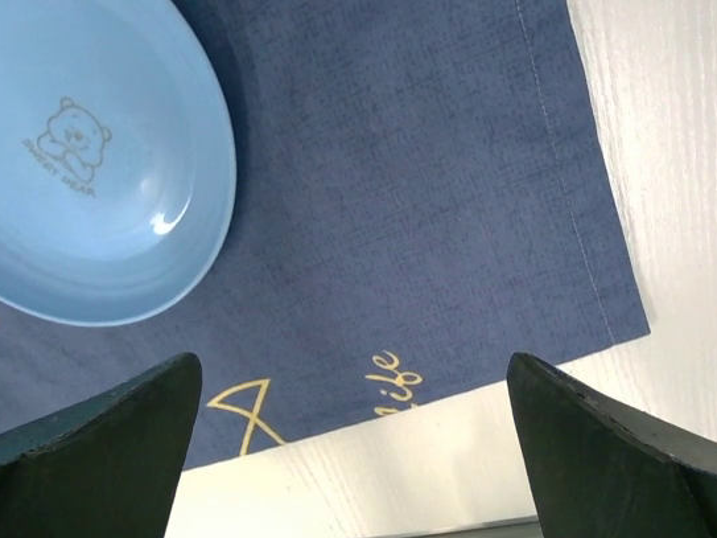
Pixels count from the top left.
I'd like to know the distance between the spot at pixel (712, 267) and the spot at pixel (42, 497).
(A) 20.7 centimetres (B) 29.6 centimetres
B
From the camera, how far is the spot at pixel (645, 521)?
(A) 4.2 centimetres (B) 7.6 centimetres (C) 25.6 centimetres (D) 14.0 centimetres
B
What's the depth to the spot at pixel (435, 76)?
(A) 24.2 centimetres (B) 52.3 centimetres (C) 11.2 centimetres (D) 5.2 centimetres
A
